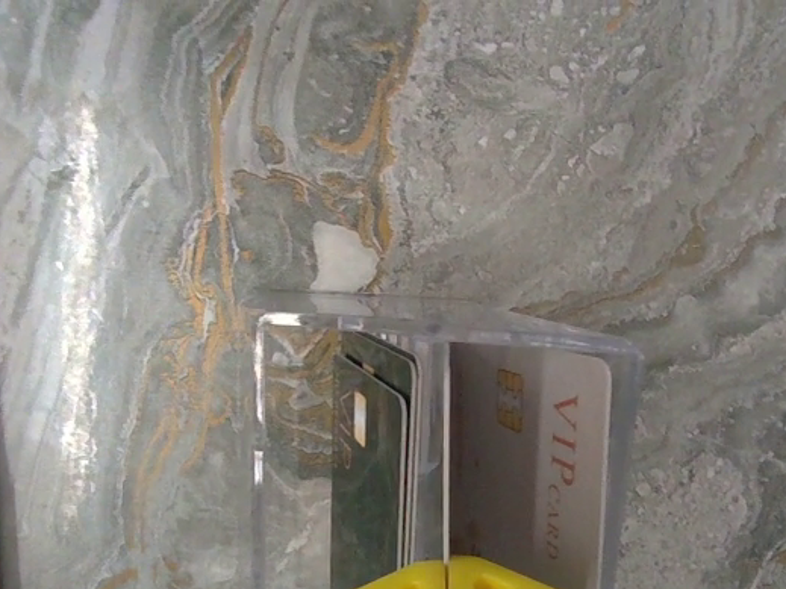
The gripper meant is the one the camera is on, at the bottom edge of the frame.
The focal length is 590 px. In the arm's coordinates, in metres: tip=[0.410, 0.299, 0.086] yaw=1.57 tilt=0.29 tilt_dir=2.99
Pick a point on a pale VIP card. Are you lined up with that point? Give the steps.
Pale VIP card: pixel (536, 454)
Where the gripper would land: (432, 455)
Gap right in the image ≈ 0.016 m
Gap up in the image ≈ 0.018 m
Image right, in the arm's axes = (cos(yaw), sin(yaw)) = (cos(1.57), sin(1.57)) = (0.001, 1.000)
Image up, in the arm's axes = (-sin(yaw), cos(yaw)) = (-1.000, 0.001)
Move = gap right × image right + gap up × image up = 0.016 × (0.001, 1.000) + 0.018 × (-1.000, 0.001) = (-0.018, 0.016) m
Goal = tip + move = (0.410, 0.299) + (-0.018, 0.016) = (0.392, 0.315) m
Distance to move = √((-0.018)² + 0.016²) = 0.024 m
Lined up (within 0.02 m)? 0.024 ≥ 0.02, so no
